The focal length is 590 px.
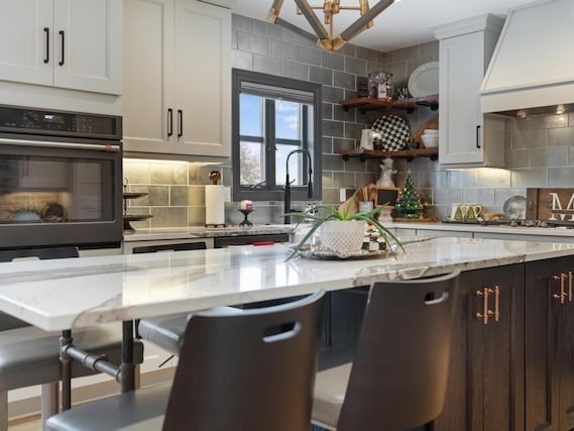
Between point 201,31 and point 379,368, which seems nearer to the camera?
point 379,368

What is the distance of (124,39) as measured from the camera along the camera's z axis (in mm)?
3536

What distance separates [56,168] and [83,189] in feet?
0.59

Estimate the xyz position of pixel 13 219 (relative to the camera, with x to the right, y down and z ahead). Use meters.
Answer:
(-1.37, 0.02, 2.96)

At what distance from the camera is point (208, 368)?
1.04 metres

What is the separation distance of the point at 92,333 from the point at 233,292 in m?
0.99

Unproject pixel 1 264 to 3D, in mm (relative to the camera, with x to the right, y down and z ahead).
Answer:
(-915, 158, 1897)

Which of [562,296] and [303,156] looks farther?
[303,156]

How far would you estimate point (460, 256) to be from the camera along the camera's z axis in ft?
6.80

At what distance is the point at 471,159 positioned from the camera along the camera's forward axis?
4546 mm

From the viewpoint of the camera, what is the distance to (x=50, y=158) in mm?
3064

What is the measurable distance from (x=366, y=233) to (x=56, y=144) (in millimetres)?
1764

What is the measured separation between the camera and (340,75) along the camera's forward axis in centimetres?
526

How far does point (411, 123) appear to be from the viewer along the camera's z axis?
535 cm

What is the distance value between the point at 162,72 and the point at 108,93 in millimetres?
554

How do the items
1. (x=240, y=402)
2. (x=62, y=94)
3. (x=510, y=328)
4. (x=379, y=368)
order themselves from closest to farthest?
(x=240, y=402), (x=379, y=368), (x=510, y=328), (x=62, y=94)

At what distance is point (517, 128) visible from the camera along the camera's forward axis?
15.2 feet

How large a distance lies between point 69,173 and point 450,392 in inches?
88.4

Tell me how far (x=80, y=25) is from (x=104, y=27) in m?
0.13

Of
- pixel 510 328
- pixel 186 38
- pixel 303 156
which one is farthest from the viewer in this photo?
pixel 303 156

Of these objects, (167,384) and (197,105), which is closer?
(167,384)

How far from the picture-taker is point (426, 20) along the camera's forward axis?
15.1ft

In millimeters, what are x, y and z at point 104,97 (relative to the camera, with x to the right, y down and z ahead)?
(-1010, -653, 3261)
